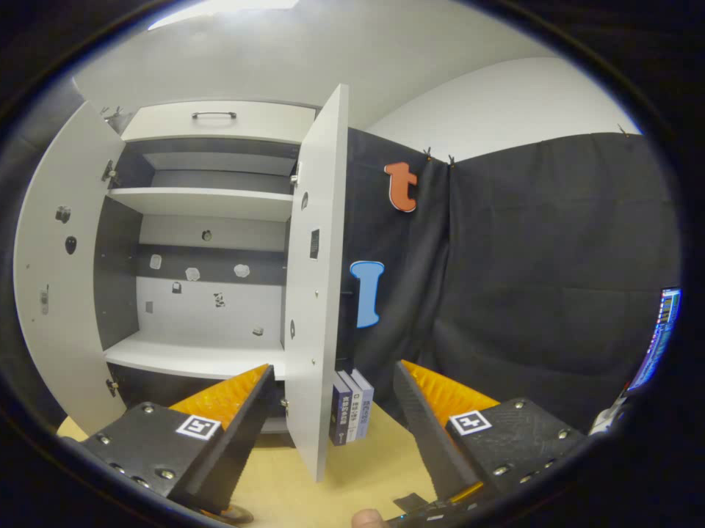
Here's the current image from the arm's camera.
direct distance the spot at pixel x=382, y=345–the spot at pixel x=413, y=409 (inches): 33
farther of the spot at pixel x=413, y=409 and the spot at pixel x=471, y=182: spot at pixel x=471, y=182
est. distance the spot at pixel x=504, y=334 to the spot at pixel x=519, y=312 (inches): 4
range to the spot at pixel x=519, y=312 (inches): 26
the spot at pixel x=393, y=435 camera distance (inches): 23
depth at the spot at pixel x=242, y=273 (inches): 28
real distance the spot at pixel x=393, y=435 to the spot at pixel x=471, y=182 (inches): 48
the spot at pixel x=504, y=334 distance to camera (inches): 27
